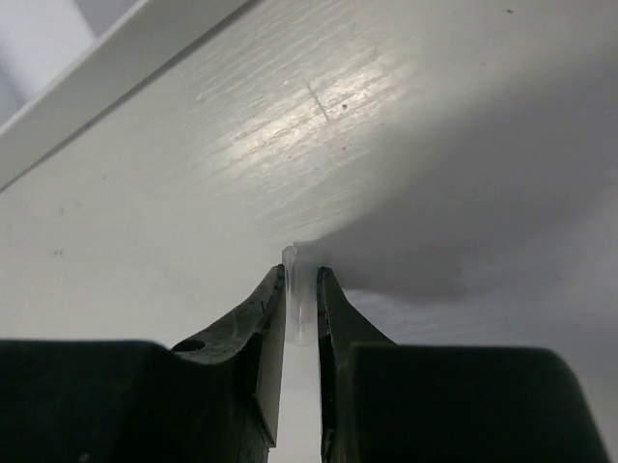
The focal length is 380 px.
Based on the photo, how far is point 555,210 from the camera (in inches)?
4.49

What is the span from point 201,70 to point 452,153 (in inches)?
3.56

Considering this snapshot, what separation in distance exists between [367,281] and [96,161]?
12.7cm

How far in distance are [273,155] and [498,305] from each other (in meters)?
0.10

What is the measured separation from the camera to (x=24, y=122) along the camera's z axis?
13.2 centimetres

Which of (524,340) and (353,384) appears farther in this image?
(524,340)

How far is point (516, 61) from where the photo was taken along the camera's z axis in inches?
4.05

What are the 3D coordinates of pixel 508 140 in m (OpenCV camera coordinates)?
(0.056, -0.026, 0.111)

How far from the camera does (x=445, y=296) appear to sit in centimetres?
13.6

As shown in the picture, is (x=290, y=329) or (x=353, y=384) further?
(x=290, y=329)

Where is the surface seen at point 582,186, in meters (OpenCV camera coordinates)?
(0.077, -0.012, 0.109)

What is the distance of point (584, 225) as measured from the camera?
4.45 inches

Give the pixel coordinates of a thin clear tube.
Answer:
(299,288)

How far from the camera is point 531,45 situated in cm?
10.1

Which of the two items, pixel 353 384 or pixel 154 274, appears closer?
pixel 353 384

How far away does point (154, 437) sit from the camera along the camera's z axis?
3.7 centimetres

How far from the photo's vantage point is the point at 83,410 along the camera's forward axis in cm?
3.1

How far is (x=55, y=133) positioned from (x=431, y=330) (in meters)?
0.17
